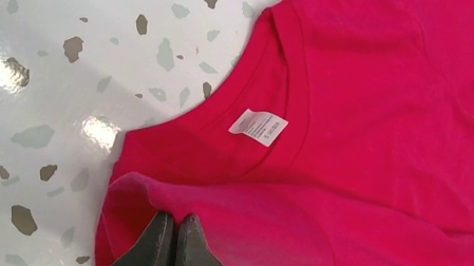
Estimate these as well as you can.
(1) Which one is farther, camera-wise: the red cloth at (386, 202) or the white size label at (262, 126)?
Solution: the red cloth
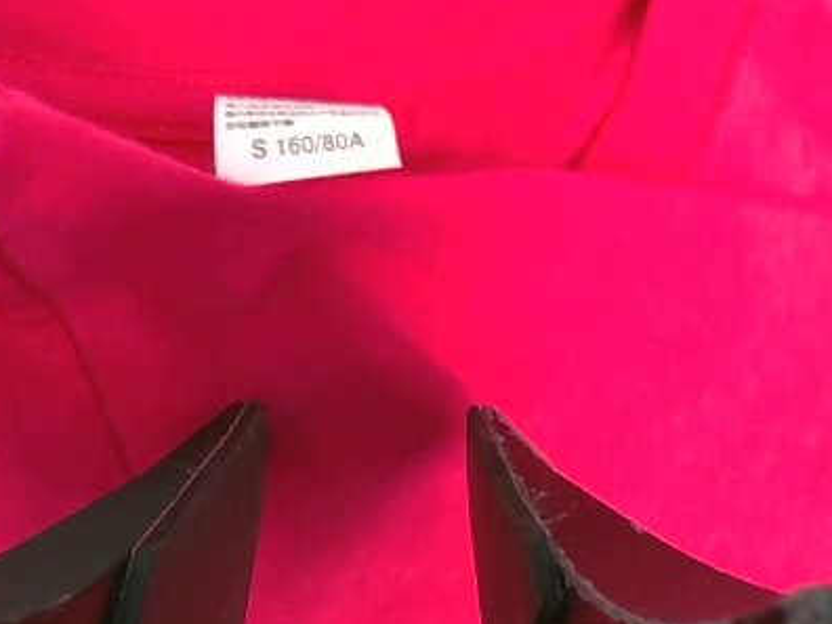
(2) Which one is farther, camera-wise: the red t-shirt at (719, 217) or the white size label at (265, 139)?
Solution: the red t-shirt
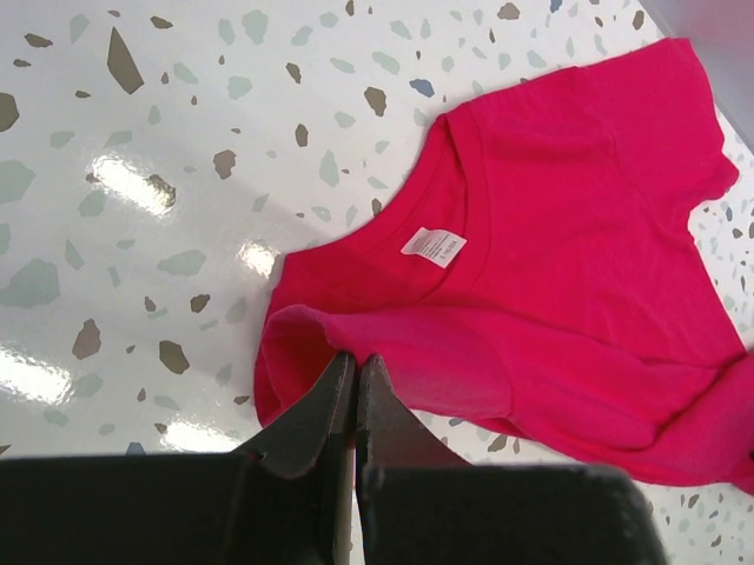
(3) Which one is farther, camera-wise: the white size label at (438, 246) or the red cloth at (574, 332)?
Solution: the red cloth
